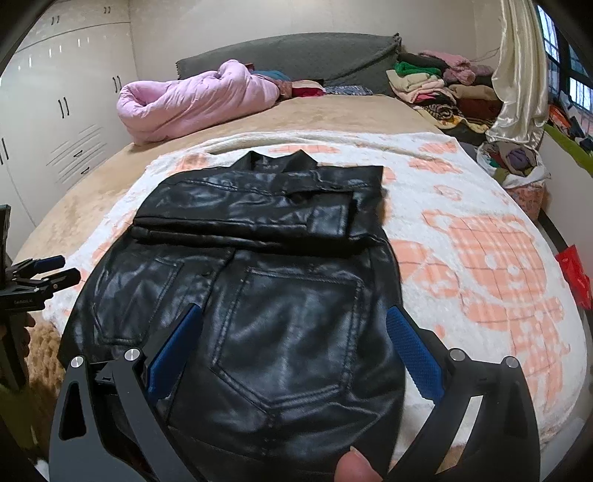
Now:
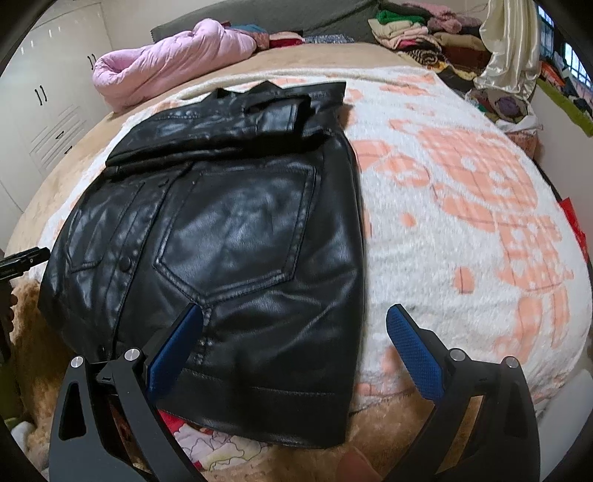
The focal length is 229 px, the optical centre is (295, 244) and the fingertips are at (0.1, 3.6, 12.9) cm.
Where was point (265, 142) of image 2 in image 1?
[311, 241]
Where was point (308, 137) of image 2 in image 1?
[355, 242]
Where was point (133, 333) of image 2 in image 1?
[187, 424]
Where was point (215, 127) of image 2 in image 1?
[259, 214]
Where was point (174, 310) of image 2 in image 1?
[236, 413]
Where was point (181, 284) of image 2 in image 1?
[242, 389]
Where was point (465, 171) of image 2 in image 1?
[488, 271]
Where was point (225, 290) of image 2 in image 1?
[288, 399]
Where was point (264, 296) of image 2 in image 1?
[324, 406]
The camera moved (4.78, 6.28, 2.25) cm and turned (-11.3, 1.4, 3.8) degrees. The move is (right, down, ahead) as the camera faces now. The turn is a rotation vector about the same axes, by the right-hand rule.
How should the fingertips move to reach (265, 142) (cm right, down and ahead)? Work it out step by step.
Match in image 1: (311, 241)
Lens distortion: too large to triangulate
Depth by eye ≈ 25.0 cm
Right of the camera ≈ -3.5 cm
Down from the camera ≈ -12.1 cm
Offset = (right, down, depth) − fingertips = (-3.5, -12.1, 25.0) − (0.1, 3.6, 12.9) = (-3.6, -15.7, 12.1) cm
Between the fingers? no
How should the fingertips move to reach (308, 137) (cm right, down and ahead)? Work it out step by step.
Match in image 1: (355, 242)
Lens distortion: too large to triangulate
Depth by eye ≈ 24.2 cm
Right of the camera ≈ 1.5 cm
Down from the camera ≈ -12.3 cm
Offset = (right, down, depth) − fingertips = (1.5, -12.3, 24.2) − (0.1, 3.6, 12.9) = (1.4, -15.9, 11.3) cm
Between the fingers? no
